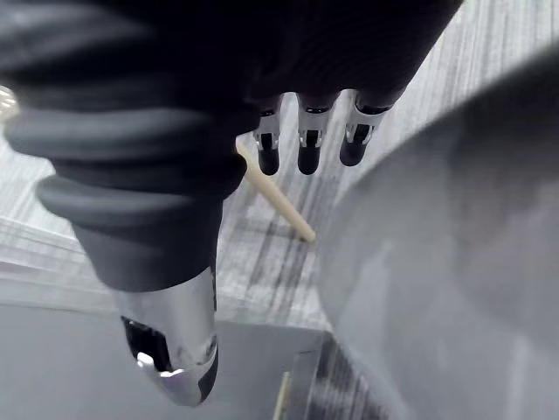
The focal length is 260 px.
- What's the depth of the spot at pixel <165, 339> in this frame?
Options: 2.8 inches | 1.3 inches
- 2.8 inches
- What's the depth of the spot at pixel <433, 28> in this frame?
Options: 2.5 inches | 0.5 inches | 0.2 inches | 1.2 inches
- 2.5 inches
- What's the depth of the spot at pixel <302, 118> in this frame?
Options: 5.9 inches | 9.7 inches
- 5.9 inches
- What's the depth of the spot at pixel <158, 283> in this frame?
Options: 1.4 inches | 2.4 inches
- 2.4 inches
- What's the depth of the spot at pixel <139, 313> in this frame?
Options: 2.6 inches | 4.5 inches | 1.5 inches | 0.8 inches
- 2.6 inches
